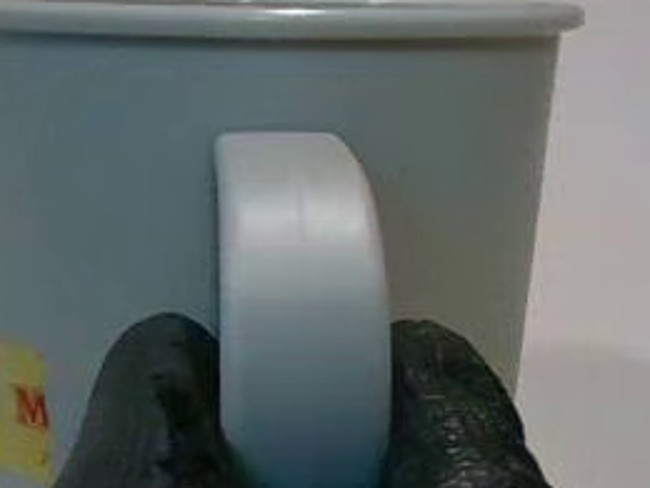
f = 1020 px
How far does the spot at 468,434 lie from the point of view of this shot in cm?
Approximately 7.3 centimeters
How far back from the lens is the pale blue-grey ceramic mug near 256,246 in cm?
Approximately 7.9 centimeters
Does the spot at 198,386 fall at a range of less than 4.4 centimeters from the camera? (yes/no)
No
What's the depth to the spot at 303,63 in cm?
Approximately 10.1 centimeters
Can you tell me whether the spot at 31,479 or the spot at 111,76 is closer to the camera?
The spot at 111,76
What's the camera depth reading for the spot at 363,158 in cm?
Approximately 10.5 centimeters
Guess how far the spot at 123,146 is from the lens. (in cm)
Approximately 10.4 centimeters
